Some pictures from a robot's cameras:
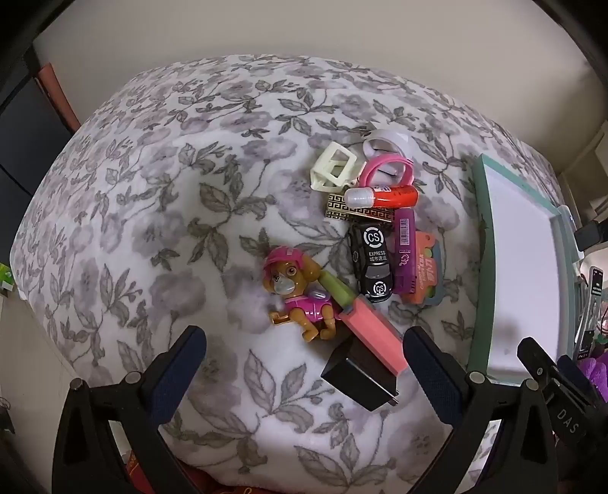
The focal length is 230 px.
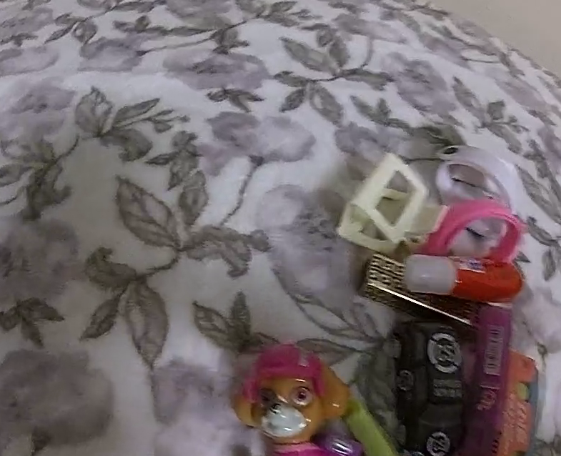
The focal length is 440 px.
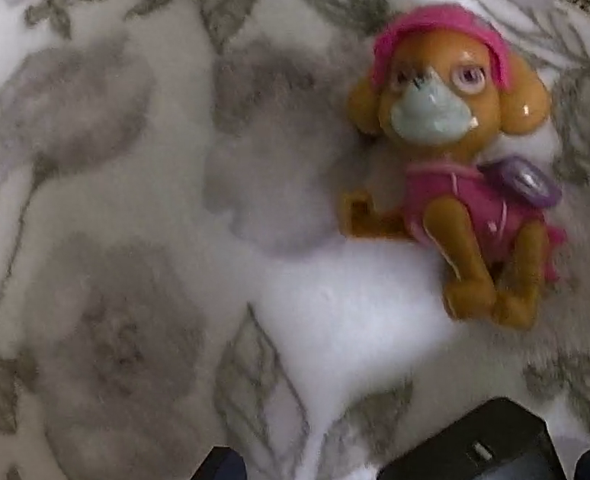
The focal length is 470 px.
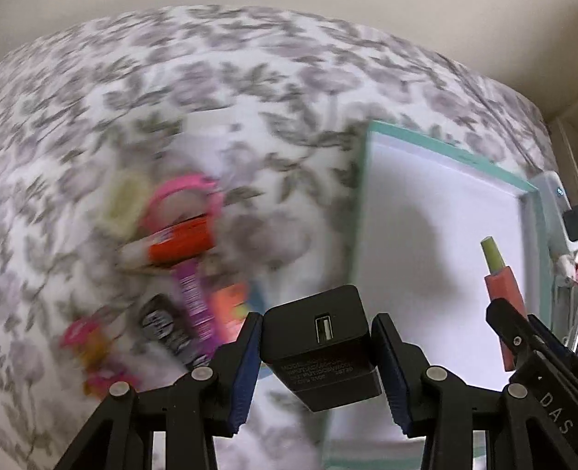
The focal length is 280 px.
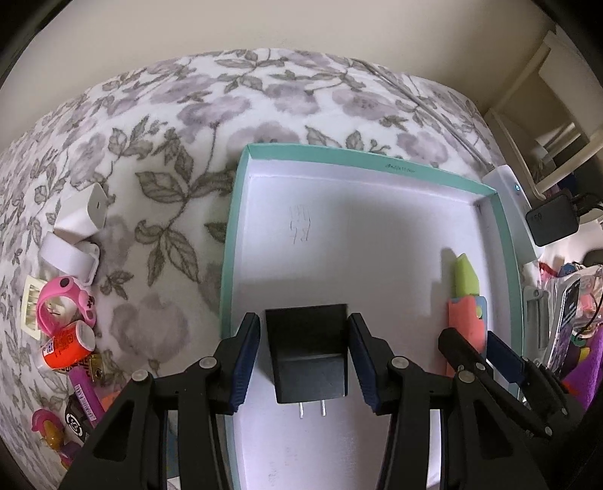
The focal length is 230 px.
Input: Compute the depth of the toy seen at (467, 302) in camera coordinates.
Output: 12.8 cm
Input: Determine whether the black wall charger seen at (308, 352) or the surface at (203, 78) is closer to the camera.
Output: the black wall charger seen at (308, 352)
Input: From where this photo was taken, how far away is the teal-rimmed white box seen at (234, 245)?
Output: 12.3 cm
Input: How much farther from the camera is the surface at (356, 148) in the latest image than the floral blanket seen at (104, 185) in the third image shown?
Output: 6.1 cm
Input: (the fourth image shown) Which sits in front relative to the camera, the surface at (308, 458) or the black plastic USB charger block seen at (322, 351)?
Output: the black plastic USB charger block seen at (322, 351)
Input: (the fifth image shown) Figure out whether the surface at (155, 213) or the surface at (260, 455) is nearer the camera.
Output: the surface at (260, 455)
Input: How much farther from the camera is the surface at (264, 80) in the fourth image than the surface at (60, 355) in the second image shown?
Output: 9.8 cm
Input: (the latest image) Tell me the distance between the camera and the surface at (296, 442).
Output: 10.8 cm
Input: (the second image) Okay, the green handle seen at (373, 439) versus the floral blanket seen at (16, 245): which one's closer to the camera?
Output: the green handle
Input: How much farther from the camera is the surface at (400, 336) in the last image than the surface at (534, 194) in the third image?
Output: 4.2 cm
